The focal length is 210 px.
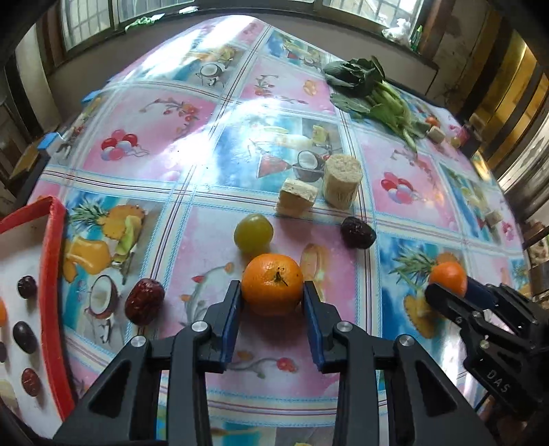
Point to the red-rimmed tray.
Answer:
(53, 274)

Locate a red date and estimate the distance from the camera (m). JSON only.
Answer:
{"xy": [144, 301], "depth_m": 0.101}

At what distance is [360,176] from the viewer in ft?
0.444

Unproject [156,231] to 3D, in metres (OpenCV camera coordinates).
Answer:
(-0.085, -0.001, 0.140)

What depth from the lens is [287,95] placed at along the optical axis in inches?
9.54

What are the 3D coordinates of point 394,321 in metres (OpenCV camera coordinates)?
(0.089, 0.065, 0.126)

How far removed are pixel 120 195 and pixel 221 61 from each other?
23.3 centimetres

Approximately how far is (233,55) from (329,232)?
296 millimetres

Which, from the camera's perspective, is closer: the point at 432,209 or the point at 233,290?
the point at 233,290

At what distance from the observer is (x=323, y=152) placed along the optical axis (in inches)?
7.64

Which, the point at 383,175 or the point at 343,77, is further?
the point at 343,77

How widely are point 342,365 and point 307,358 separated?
55 millimetres

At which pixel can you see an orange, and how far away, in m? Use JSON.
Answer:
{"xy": [272, 291], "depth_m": 0.102}

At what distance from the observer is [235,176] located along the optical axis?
16.9cm

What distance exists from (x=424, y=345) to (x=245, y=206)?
18.2 cm

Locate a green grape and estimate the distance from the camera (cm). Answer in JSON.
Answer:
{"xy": [253, 233], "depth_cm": 12.9}

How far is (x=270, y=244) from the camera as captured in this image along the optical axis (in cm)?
14.4

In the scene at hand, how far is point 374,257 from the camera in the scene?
14.8cm

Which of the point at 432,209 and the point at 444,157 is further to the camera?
the point at 444,157

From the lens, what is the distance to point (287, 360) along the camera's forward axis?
0.110m

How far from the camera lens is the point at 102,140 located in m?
0.159

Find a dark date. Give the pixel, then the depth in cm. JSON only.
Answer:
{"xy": [358, 232], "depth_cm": 13.8}
